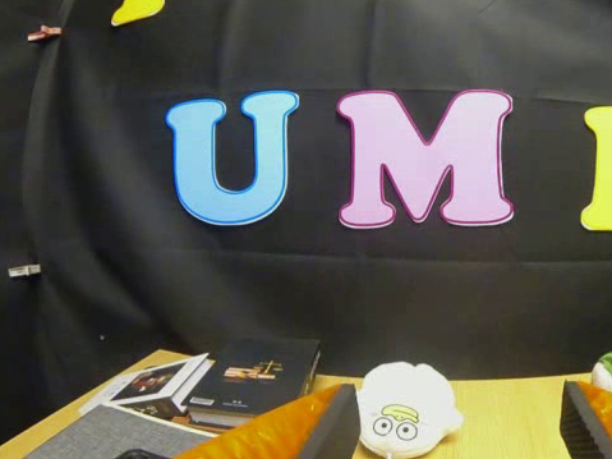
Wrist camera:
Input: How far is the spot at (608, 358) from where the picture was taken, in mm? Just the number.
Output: 467
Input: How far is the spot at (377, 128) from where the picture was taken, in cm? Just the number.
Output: 84.9
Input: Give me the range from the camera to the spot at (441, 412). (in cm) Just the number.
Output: 51.6
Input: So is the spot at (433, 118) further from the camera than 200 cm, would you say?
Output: No.
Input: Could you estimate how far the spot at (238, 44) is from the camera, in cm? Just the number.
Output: 93.8
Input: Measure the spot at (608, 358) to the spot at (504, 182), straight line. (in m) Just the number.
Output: 0.469
